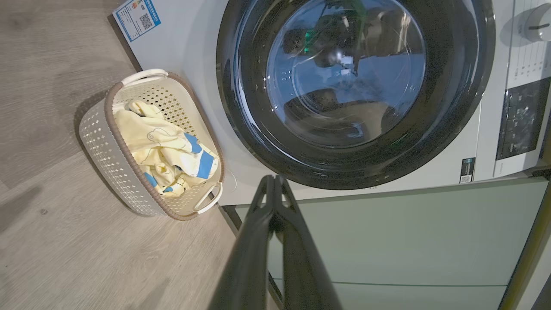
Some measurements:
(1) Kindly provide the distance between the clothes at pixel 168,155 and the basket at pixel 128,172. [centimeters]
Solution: 7.6
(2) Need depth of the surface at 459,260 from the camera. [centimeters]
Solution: 55.9
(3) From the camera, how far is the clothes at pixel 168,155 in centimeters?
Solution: 42.2
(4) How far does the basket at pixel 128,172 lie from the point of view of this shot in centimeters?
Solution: 36.7
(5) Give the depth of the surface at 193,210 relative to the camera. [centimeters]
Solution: 45.5
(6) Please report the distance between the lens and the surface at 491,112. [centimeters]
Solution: 37.0
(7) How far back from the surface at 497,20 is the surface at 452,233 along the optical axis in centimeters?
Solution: 21.6
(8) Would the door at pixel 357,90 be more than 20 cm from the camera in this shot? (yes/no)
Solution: yes
